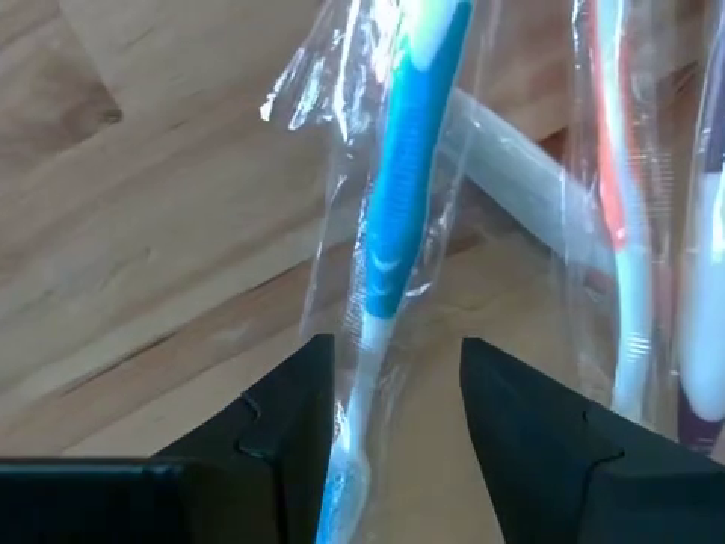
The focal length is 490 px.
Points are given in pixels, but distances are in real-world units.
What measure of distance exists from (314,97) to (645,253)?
7.4cm

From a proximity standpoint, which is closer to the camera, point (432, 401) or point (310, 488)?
point (310, 488)

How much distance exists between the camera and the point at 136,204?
0.337ft

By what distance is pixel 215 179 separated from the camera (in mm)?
103

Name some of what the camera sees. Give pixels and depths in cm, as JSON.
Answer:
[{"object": "blue-handled toothbrush", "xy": [402, 197], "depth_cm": 9.3}]

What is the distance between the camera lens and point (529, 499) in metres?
0.07

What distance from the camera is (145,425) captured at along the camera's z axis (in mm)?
114

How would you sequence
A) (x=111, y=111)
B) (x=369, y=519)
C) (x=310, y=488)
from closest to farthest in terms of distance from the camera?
(x=310, y=488)
(x=111, y=111)
(x=369, y=519)

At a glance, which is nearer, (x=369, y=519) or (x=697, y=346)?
(x=697, y=346)

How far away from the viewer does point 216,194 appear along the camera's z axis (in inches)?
4.08

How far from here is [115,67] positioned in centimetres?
9.7

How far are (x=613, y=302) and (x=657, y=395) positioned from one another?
24 millimetres

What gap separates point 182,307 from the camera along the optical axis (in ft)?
0.36

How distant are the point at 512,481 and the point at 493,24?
0.281ft

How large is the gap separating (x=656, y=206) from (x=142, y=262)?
0.356 feet

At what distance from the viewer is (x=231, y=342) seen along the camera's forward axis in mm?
111

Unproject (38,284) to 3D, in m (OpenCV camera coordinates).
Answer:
(-0.071, 0.003, 0.105)

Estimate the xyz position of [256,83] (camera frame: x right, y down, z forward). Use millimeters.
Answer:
(-22, -38, 99)
